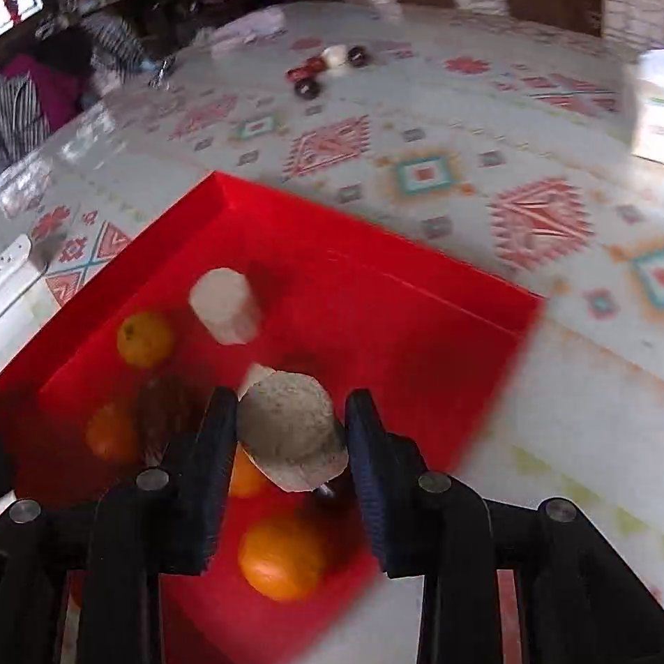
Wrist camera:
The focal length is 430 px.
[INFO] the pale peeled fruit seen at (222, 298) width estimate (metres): 0.03
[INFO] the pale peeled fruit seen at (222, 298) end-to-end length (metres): 0.04
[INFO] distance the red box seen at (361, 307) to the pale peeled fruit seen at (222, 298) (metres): 0.08
